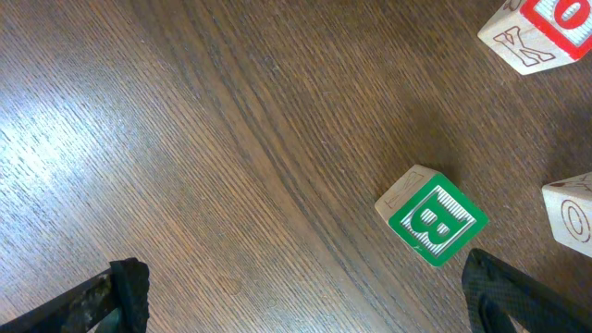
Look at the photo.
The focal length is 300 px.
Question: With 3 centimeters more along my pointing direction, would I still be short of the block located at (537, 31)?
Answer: Yes.

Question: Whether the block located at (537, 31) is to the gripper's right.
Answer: Yes.

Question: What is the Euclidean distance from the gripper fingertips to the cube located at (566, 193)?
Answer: Approximately 13 centimeters.

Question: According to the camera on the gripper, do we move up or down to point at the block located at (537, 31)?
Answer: Up.

